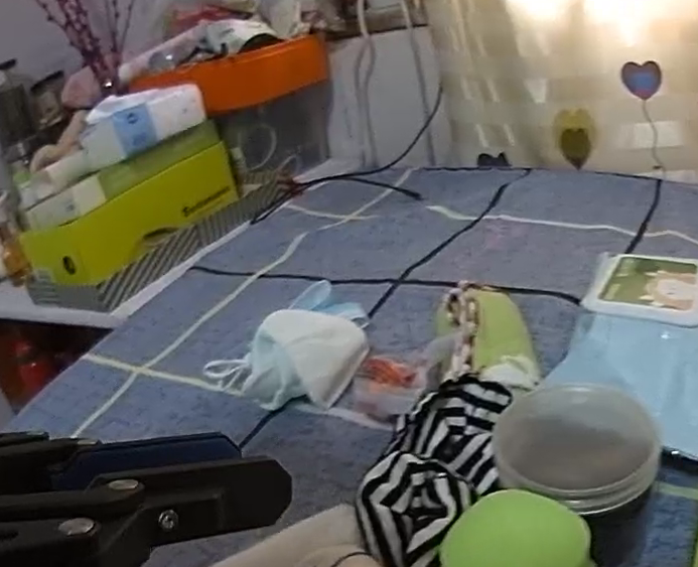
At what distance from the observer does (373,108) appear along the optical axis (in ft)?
3.149

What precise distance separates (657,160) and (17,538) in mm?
717

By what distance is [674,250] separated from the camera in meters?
0.478

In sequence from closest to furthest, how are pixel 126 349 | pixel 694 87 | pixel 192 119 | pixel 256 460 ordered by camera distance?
pixel 256 460, pixel 126 349, pixel 694 87, pixel 192 119

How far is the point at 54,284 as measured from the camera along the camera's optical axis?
739 millimetres

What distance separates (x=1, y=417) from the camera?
117.2 cm

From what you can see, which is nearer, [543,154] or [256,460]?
[256,460]

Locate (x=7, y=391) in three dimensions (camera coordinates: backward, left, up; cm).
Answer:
(-116.1, 72.9, -16.8)

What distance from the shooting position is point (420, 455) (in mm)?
275

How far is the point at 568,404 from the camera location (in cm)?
25.0

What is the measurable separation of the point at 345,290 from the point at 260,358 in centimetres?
14.7

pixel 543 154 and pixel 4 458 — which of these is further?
pixel 543 154

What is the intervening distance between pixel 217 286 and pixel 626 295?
416mm

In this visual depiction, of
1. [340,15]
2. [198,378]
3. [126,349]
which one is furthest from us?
[340,15]

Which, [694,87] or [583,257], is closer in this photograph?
[583,257]

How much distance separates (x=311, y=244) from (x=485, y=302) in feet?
0.956

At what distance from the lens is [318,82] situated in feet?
3.132

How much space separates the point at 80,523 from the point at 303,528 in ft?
0.584

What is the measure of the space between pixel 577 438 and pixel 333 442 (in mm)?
160

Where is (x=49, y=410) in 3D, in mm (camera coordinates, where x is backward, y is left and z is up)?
(-492, 265, -90)

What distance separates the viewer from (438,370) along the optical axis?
33.8 cm

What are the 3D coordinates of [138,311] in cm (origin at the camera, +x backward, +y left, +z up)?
(-61.3, 21.5, -1.8)

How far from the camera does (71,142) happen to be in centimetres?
92.3
